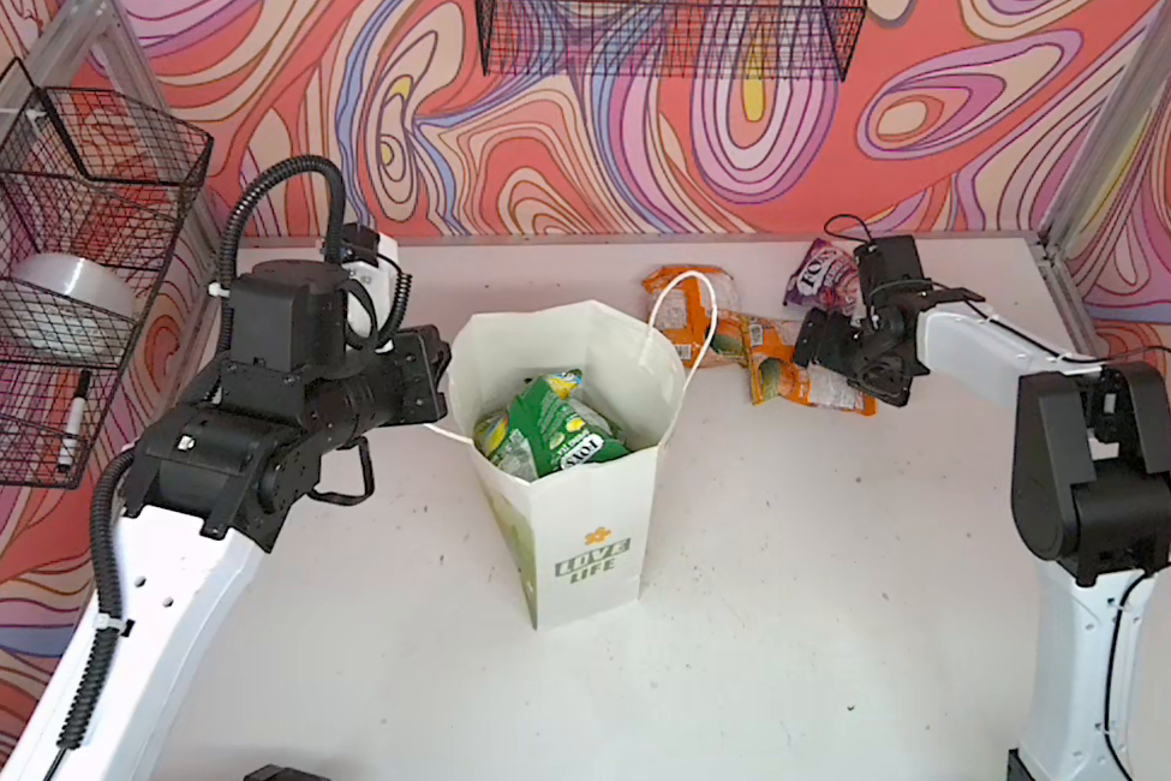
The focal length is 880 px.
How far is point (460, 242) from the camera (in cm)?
127.3
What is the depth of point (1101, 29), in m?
1.047
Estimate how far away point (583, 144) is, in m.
1.173
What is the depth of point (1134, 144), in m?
1.122
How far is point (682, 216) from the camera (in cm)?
126.9
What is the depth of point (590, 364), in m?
0.899
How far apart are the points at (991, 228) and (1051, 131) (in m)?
0.173
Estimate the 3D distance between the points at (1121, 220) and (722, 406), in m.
0.591
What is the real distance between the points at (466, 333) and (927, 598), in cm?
54.8
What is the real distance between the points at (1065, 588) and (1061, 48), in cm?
74.2
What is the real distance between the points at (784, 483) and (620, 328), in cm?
30.6
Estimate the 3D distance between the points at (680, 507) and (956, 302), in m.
0.378
